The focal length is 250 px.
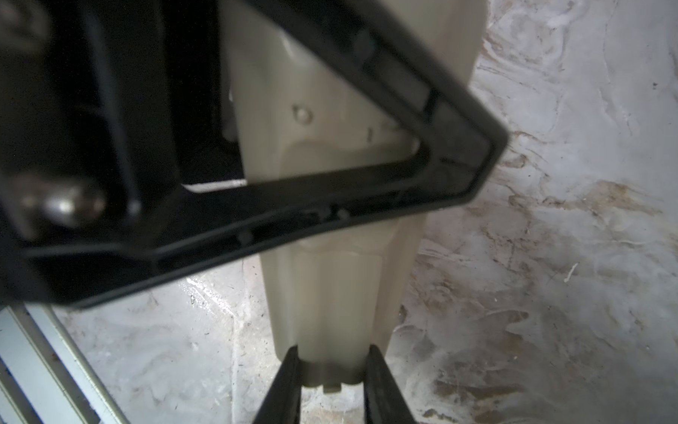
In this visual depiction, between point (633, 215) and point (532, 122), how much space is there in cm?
10.6

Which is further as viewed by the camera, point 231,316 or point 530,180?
point 530,180

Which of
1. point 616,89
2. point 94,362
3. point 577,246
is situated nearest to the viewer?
point 94,362

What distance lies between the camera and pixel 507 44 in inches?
9.12

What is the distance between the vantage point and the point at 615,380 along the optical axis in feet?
0.632

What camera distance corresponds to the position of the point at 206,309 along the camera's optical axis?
0.607 ft

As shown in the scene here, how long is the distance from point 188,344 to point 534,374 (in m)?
0.254

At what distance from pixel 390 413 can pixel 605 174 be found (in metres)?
0.271

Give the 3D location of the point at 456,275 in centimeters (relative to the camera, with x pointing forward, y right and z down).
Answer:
(19.8, 9.0, 4.6)

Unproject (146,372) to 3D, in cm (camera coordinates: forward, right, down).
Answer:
(17.7, -13.7, 10.7)

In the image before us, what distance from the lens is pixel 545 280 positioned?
201 millimetres

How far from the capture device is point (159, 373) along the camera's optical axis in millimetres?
177

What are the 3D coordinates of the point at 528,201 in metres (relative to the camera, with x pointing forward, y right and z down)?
(0.210, 0.154, -0.008)

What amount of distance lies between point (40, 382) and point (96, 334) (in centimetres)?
4.6

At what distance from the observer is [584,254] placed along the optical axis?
0.206 metres

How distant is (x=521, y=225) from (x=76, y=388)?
35.2cm

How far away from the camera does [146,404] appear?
0.570 feet

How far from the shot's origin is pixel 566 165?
0.712 ft

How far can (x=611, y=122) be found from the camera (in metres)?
0.225

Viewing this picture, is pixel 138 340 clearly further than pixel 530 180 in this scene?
No

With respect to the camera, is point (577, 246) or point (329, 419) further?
point (577, 246)

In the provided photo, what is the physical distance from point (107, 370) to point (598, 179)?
0.405 meters

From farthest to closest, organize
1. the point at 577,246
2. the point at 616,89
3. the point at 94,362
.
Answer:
the point at 616,89 → the point at 577,246 → the point at 94,362
